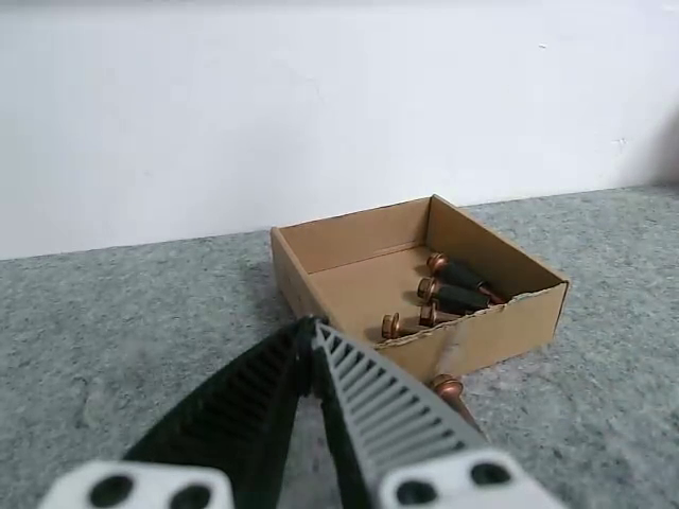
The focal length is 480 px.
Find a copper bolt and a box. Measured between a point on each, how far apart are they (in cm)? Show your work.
Copper bolt: pixel (449, 387), depth ≈ 27.2 cm
Box: pixel (350, 269), depth ≈ 40.6 cm
Difference in the image plane ≈ 8.2 cm
Depth difference = 40.6 − 27.2 = 13.4 cm
Total distance = √(difference in the image plane² + depth difference²) = √(8.2² + 13.4²) = 15.7 cm
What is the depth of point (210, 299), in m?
0.38
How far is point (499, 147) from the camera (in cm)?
49.7
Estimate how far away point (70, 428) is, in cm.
27.1
